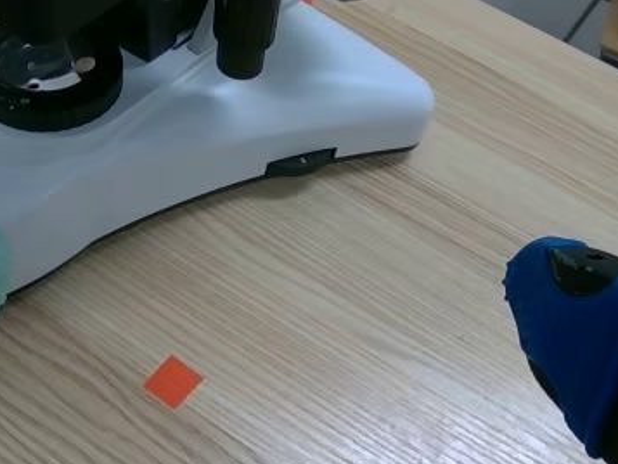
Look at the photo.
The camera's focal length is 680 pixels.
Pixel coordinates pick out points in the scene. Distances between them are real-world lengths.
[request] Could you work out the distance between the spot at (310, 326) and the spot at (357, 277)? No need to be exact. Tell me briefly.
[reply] About 39 millimeters, straight-line.
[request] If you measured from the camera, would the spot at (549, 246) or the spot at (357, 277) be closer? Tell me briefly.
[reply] The spot at (549, 246), I think.
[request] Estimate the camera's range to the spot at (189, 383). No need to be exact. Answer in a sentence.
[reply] It's about 304 millimeters away.
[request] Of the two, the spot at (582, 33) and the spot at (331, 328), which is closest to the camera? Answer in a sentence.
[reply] The spot at (331, 328) is closest.
